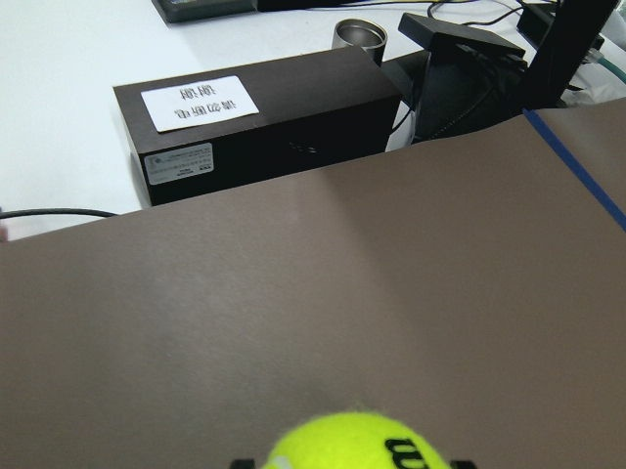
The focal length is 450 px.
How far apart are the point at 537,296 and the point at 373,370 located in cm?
10.5

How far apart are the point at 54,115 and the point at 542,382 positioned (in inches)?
17.36

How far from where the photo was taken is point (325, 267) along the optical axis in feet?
0.788

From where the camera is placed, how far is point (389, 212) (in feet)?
0.878

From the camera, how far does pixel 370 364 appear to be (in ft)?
0.694

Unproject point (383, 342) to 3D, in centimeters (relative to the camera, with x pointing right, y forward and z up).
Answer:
(3.4, 21.9, -5.3)

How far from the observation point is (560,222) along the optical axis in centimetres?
27.9

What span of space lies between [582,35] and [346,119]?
211 millimetres

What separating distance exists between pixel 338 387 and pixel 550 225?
0.555 feet

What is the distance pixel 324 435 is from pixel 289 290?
0.101m

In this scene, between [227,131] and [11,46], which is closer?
[227,131]

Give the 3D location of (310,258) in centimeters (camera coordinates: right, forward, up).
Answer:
(-0.1, 24.2, -1.4)

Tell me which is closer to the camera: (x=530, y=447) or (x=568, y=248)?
(x=530, y=447)

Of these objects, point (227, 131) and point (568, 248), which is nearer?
point (568, 248)

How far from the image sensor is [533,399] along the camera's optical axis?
0.692 ft

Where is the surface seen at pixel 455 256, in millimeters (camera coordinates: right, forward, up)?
(80, 254, -13)

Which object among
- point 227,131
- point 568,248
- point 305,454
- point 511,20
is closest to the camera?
point 305,454

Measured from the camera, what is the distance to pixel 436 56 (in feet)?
1.527

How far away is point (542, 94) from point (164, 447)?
41.4cm

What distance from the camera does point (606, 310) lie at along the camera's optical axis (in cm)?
24.5

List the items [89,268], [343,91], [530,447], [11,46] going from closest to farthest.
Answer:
1. [530,447]
2. [89,268]
3. [343,91]
4. [11,46]

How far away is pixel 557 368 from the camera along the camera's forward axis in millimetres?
221

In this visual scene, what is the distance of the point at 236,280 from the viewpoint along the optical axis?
9.04 inches
